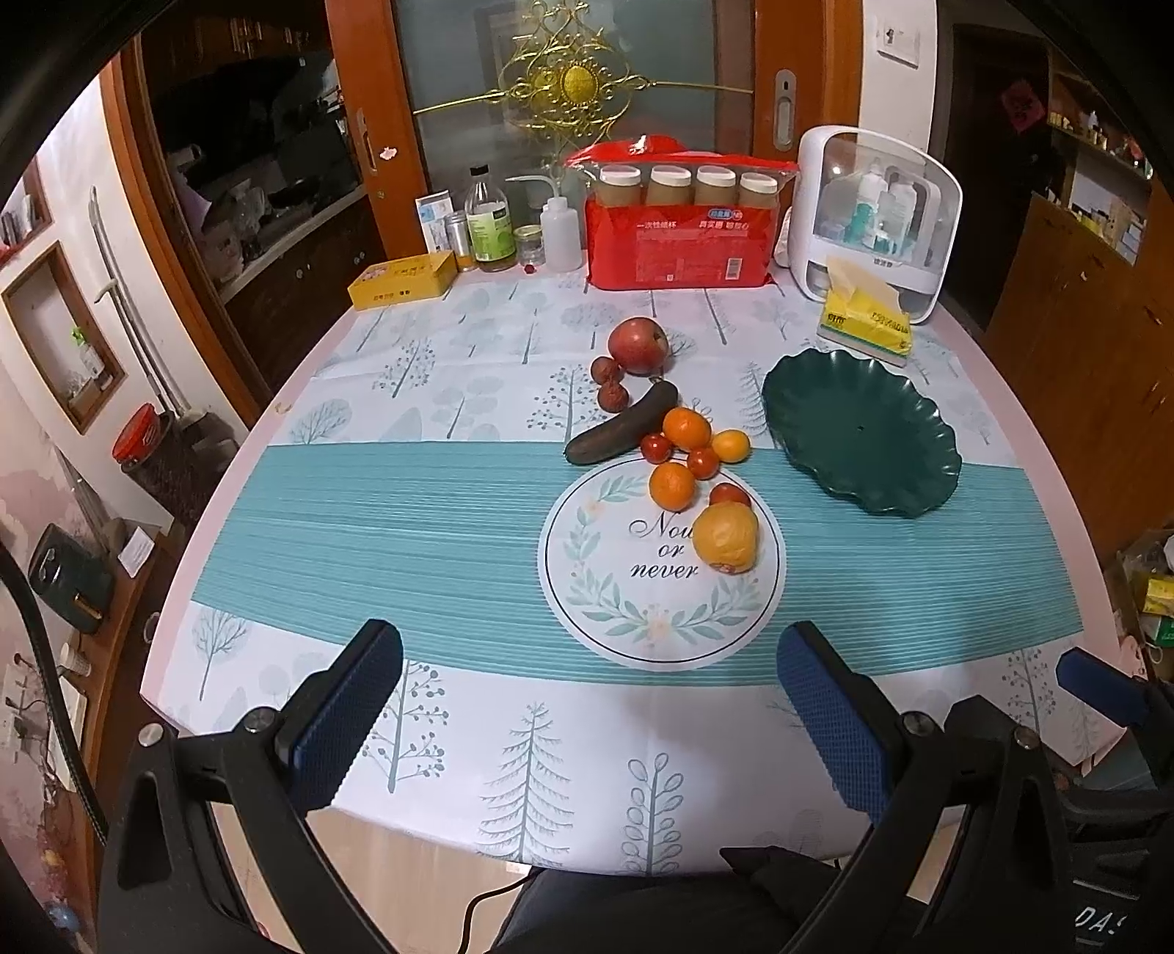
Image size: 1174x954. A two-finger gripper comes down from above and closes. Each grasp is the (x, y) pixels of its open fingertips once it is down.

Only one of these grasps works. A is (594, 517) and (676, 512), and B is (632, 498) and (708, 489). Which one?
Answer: B

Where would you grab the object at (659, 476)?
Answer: [[637, 491], [704, 500]]

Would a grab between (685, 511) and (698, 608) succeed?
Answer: No

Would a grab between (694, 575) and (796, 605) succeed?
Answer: No

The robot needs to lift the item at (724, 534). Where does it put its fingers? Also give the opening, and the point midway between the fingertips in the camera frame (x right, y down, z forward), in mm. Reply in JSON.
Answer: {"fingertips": [[678, 531], [766, 562]], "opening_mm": 74, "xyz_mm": [107, 38, 337]}

